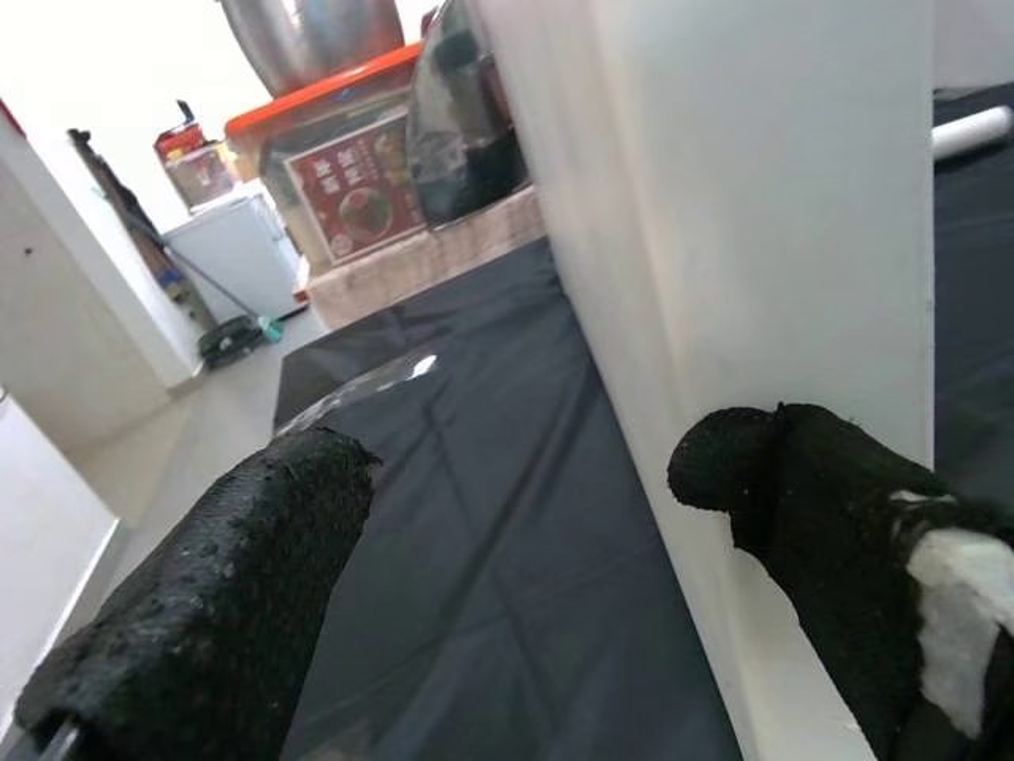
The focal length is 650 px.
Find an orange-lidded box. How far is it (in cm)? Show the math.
Pixel: (341, 167)
Edge pixels: (320, 82), (385, 245)
Size in the image = √((385 − 320)² + (245 − 82)²) = 175 px
True size ≈ 26.4 cm
Distance = focal length × true size / size in the image = 650 × 26.4 / 175 = 98.1 cm
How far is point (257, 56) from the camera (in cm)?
103.5
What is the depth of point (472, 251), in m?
1.08
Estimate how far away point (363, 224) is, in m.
1.07
